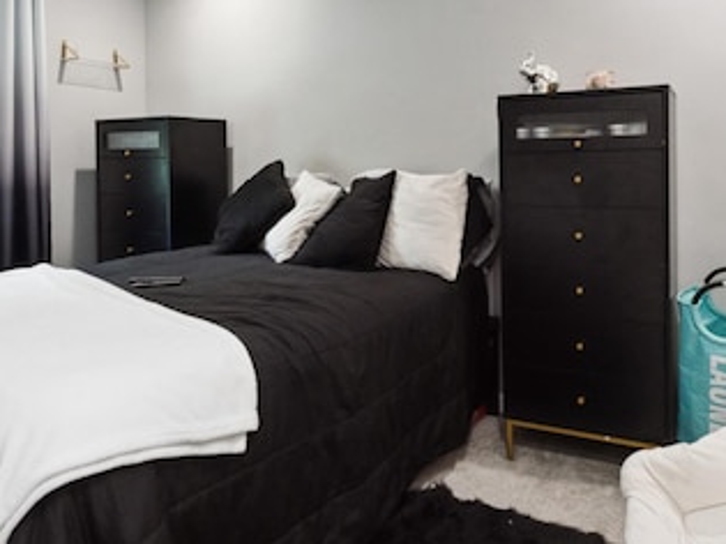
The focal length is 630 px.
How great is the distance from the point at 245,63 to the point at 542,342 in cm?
250

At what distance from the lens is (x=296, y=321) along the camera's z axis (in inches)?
74.6

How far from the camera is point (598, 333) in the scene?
94.2 inches

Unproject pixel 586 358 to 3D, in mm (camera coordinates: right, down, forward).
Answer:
(886, 326, 2432)

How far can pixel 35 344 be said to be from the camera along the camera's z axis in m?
1.56

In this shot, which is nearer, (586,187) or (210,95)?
(586,187)

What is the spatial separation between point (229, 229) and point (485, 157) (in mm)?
1325

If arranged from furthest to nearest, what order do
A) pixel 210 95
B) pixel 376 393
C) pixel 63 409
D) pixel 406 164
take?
1. pixel 210 95
2. pixel 406 164
3. pixel 376 393
4. pixel 63 409

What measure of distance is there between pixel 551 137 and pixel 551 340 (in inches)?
31.9

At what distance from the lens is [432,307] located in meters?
2.41

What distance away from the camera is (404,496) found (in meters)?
2.33

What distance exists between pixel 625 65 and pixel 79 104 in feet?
10.4

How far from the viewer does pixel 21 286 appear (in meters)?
2.16

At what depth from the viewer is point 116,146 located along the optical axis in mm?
3756

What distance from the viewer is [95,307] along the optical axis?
6.21 feet

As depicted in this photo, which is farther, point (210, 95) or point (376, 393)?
point (210, 95)

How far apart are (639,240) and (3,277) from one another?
2270 millimetres

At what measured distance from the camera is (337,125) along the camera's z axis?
11.5ft

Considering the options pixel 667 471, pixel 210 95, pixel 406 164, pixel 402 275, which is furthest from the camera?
pixel 210 95

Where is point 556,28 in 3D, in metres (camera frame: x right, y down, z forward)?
(0.91, -1.14, 2.74)

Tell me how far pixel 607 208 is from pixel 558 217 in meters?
0.19

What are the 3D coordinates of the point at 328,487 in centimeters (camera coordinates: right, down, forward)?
(-8, 58, 184)
